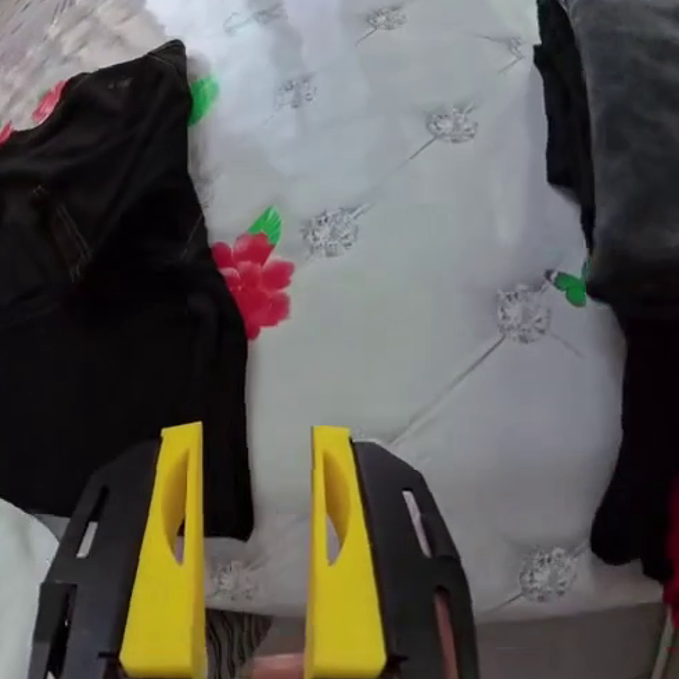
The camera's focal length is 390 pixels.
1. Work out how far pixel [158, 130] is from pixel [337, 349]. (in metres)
approximately 0.259 m
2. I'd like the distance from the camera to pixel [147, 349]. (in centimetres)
approximately 27.1 cm
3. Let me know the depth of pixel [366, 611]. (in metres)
approximately 0.060 m
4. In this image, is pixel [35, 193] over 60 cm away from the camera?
no
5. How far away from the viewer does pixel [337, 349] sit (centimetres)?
approximately 24.2 cm
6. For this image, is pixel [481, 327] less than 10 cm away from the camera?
no
